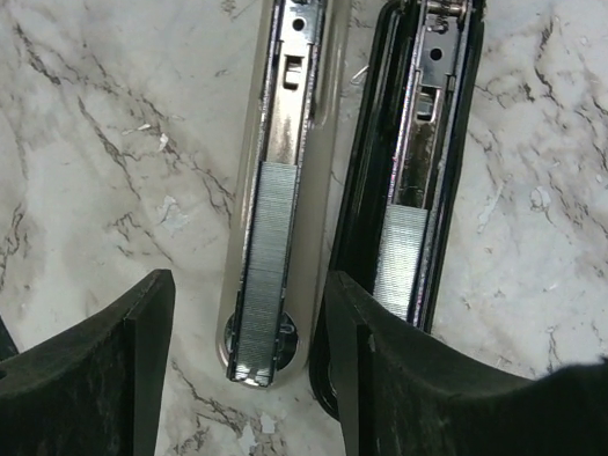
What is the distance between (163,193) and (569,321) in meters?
0.160

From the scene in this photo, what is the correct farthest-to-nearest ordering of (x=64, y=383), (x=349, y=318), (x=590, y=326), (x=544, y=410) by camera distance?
(x=590, y=326) > (x=349, y=318) > (x=64, y=383) > (x=544, y=410)

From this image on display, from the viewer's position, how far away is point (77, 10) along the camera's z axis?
19.3 cm

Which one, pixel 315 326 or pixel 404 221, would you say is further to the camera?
pixel 315 326

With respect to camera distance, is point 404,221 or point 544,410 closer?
point 544,410

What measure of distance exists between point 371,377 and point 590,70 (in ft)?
0.517

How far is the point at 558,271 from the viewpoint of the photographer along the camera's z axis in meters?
0.190

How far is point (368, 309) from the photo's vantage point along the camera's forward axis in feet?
0.361

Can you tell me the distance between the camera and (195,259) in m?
0.198

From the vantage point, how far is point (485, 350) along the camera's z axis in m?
0.194

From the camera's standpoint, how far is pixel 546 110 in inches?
7.30

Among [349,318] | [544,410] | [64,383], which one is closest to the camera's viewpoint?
[544,410]

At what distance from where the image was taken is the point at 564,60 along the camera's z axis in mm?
184

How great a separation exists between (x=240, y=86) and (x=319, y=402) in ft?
0.409

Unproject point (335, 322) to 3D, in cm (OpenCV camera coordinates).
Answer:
(0.7, 2.3, 12.5)

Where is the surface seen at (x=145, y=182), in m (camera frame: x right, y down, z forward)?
(-0.064, -0.018, 0.197)

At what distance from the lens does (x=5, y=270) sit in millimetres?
204

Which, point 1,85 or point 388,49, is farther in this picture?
point 1,85

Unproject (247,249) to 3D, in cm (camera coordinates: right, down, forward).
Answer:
(-1.9, 0.7, 16.9)

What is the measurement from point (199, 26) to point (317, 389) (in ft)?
0.480

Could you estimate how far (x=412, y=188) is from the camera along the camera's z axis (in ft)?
0.534

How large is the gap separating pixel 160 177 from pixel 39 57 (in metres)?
0.071

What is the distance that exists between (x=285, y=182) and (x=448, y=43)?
0.068 m
